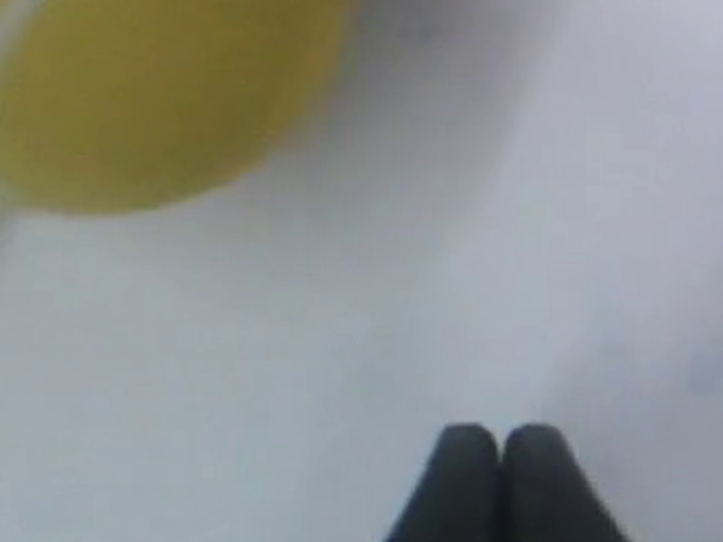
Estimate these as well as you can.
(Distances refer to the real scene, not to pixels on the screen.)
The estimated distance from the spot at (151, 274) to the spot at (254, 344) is 16 millimeters.
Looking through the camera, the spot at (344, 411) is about 138 millimeters away.
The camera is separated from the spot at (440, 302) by 139 millimeters.
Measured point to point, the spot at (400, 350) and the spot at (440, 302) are 8 millimeters apart.
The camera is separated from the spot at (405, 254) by 140 millimeters.
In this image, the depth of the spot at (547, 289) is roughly 138 millimeters.
